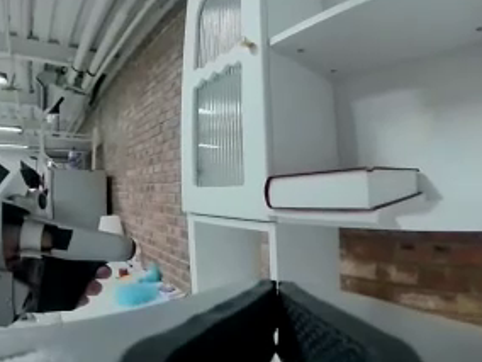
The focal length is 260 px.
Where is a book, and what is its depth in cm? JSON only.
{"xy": [341, 187], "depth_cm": 31.7}
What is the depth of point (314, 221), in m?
0.356
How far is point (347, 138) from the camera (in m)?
0.604
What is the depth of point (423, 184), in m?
0.486
